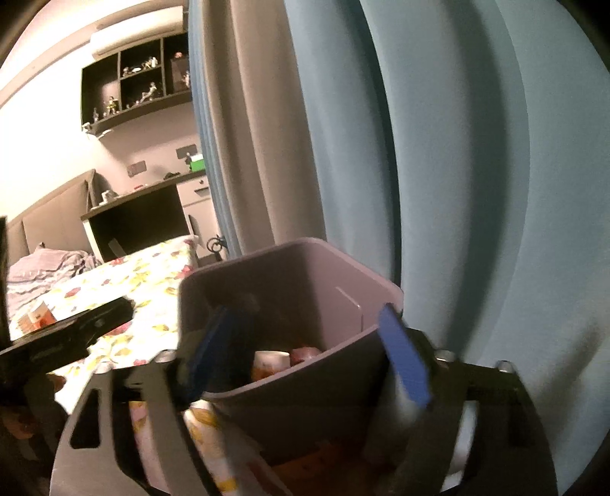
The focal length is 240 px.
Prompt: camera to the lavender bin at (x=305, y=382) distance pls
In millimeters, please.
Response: Roughly 181 mm

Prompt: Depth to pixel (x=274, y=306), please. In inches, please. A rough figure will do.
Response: Roughly 16 in

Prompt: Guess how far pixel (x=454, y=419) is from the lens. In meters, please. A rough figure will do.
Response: Roughly 0.04 m

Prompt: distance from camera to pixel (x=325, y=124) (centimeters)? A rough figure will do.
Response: Roughly 25 cm

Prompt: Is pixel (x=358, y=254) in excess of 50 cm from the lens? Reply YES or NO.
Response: NO

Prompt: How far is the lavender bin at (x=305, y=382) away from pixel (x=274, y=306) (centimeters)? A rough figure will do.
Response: Roughly 23 cm

